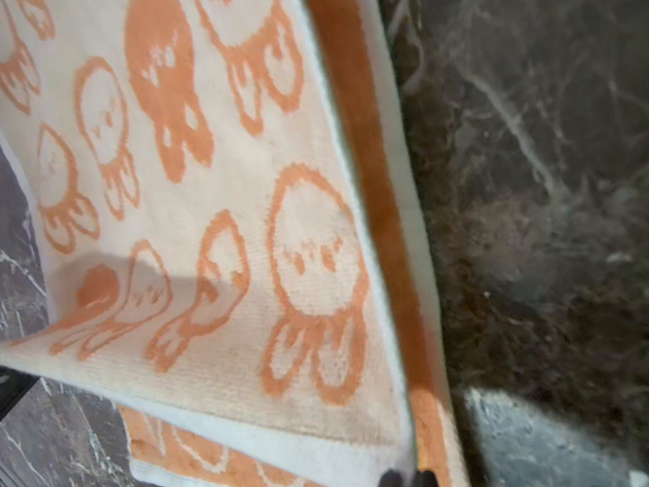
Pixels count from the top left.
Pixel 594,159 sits 7.8 cm from the camera.
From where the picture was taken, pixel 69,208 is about 25.9 cm away.
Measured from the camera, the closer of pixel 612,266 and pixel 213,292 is pixel 612,266.
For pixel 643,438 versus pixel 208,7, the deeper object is pixel 208,7.
